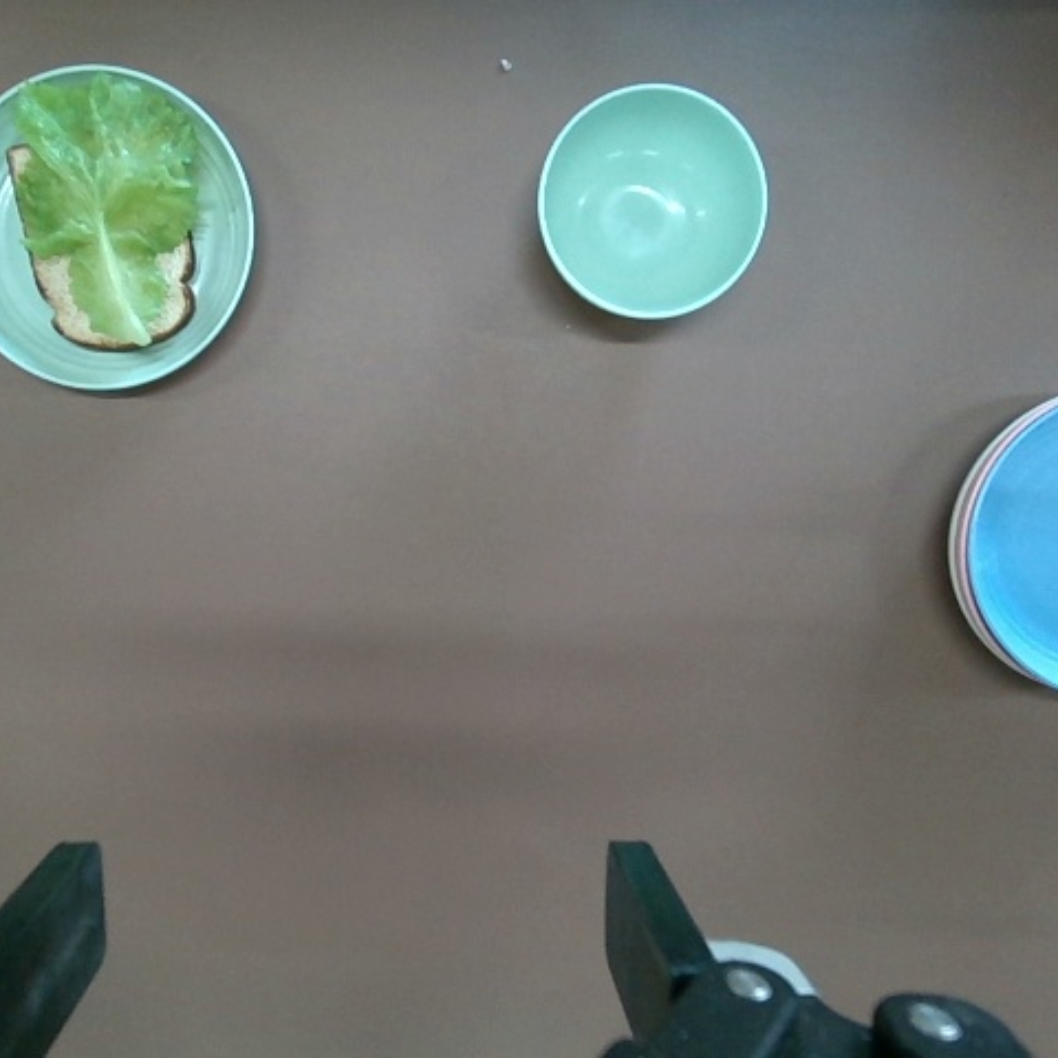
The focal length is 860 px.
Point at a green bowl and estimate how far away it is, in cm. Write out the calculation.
Position in the image: (653, 199)
Endpoints: (536, 202), (768, 202)
Size in the image = 768 - 536 = 232 px
Real size ≈ 13.9 cm
Distance from the camera = focal length * real size / size in the image = 860 * 13.9 / 232 = 51.5 cm
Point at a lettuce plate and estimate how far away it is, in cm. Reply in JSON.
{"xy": [98, 225], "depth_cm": 52.5}
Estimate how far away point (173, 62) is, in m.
0.548
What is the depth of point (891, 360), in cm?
55.3
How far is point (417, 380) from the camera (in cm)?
56.2
